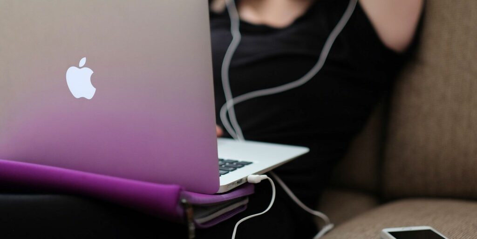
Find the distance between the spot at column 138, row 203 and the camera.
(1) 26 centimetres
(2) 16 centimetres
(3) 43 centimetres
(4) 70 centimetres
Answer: (4)
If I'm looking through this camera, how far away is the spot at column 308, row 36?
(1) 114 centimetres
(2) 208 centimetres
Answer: (1)
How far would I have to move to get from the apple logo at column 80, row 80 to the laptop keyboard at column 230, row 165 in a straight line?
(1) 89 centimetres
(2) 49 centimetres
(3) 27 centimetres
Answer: (3)
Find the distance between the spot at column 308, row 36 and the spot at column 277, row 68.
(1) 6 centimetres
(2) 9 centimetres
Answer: (2)
